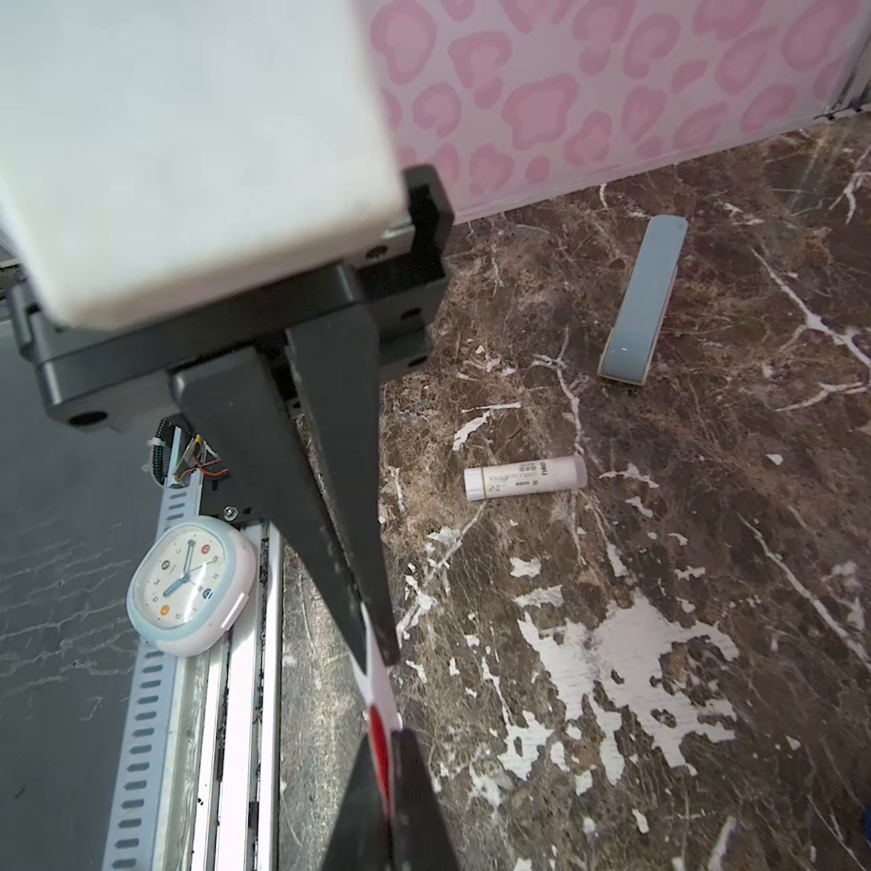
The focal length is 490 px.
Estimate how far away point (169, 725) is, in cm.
38.5
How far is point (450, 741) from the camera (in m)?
0.340
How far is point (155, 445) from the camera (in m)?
0.532
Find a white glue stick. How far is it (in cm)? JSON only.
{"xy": [525, 476], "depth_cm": 39.9}
